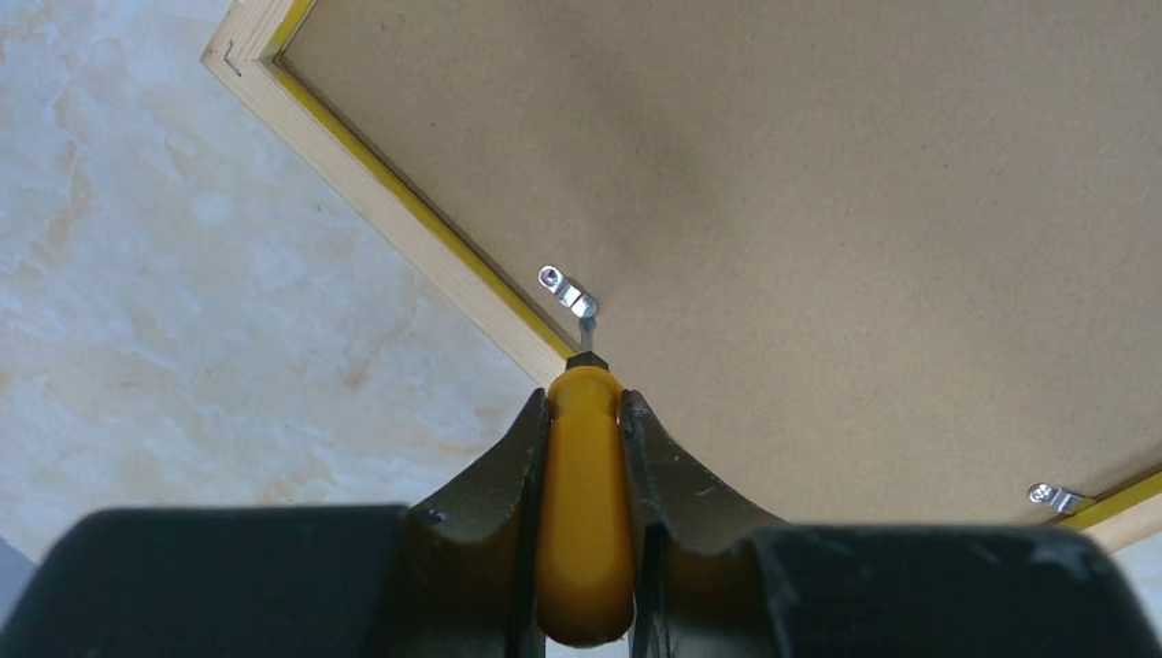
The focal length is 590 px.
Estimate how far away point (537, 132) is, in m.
0.193
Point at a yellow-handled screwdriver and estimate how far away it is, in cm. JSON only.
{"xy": [585, 521], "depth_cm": 9.4}
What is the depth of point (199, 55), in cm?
20.6
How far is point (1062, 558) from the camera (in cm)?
3.3
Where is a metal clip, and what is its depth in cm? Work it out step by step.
Pixel: (569, 291)
Opposite edges: (540, 270), (594, 315)
Apparent size = √((594 - 540)² + (315 - 270)²) = 70 px
Real size ≈ 2.5 cm
Distance from the camera = focal length × real size / apparent size = 590 × 2.5 / 70 = 21.1 cm
